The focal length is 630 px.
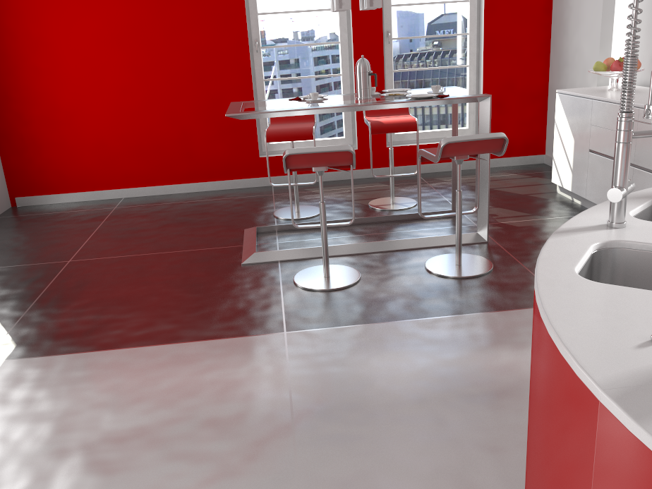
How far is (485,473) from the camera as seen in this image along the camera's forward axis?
211 cm

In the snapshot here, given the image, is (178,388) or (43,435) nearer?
(43,435)

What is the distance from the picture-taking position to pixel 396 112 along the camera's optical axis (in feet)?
17.5

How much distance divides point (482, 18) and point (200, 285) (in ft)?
13.4

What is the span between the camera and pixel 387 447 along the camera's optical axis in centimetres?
228

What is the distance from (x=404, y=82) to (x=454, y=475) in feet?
16.0

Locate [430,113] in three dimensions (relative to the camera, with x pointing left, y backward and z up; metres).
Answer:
(-1.08, -6.47, 1.36)

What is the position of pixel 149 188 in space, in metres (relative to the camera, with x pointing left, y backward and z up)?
(1.78, -6.28, 0.56)

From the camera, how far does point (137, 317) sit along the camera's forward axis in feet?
11.4

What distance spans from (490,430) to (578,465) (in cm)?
130

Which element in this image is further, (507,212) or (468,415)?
(507,212)

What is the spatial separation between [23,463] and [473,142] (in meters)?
2.66

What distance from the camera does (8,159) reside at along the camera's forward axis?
6072mm

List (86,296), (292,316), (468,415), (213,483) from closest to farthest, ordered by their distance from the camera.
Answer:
(213,483) → (468,415) → (292,316) → (86,296)

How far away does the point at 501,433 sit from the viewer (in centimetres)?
231

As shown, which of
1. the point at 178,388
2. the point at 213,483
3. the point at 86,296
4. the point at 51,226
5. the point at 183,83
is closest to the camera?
the point at 213,483

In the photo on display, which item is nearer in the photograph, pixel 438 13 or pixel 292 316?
pixel 292 316

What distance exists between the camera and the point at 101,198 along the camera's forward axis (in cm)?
626

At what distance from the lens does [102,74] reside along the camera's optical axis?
19.4 ft

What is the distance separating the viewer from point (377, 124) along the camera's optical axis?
199 inches

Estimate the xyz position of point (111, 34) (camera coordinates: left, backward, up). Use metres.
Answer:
(2.00, -5.81, 1.96)

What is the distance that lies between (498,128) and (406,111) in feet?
5.14

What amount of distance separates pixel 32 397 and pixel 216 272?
1.54 metres
